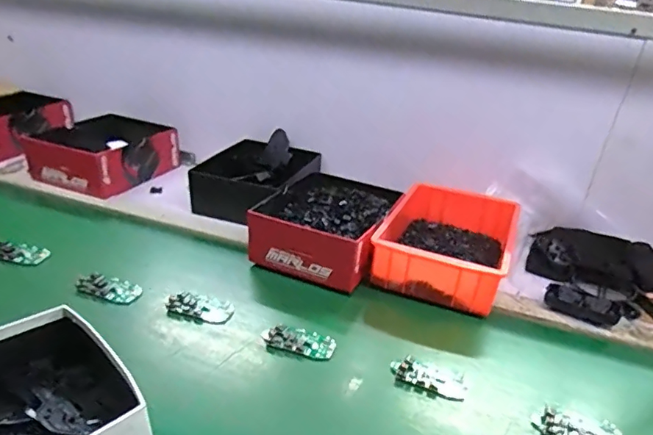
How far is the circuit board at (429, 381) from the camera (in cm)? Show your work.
Opposite edges: (390, 363), (467, 393)
Actual size ≈ 10.5 cm
Size in pixels = √((467 − 390)² + (393 − 363)²) = 83 px
Focal length ≈ 490 px
Distance from the camera = focal length × actual size ÷ size in pixels = 490 × 10.5 ÷ 83 = 62.0 cm
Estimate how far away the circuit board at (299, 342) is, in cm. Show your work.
Opposite edges: (264, 332), (334, 351)
Actual size ≈ 9.8 cm
Size in pixels = √((334 − 264)² + (351 − 332)²) = 73 px
Distance from the camera = focal length × actual size ÷ size in pixels = 490 × 9.8 ÷ 73 = 65.8 cm
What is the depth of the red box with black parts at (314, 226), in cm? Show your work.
Opposite edges: (247, 210), (370, 249)
Actual size ≈ 22.2 cm
Size in pixels = √((370 − 247)² + (249 − 210)²) = 129 px
Distance from the camera = focal length × actual size ÷ size in pixels = 490 × 22.2 ÷ 129 = 84.3 cm
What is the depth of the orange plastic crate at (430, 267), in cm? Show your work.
Opposite edges: (373, 232), (508, 271)
Actual size ≈ 24.4 cm
Size in pixels = √((508 − 373)² + (271 − 232)²) = 141 px
Distance from the camera = focal length × actual size ÷ size in pixels = 490 × 24.4 ÷ 141 = 84.8 cm
